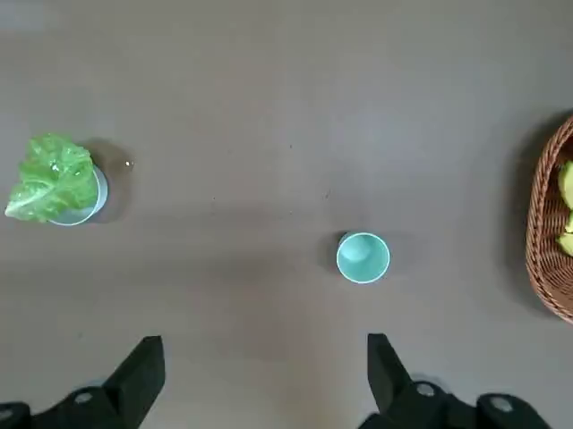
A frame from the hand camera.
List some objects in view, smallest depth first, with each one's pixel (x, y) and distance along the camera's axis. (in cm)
1. green lettuce leaf: [56, 176], 55.4 cm
2. brown wicker basket: [550, 270], 56.8 cm
3. turquoise cup: [362, 257], 56.9 cm
4. white cup: [70, 217], 57.2 cm

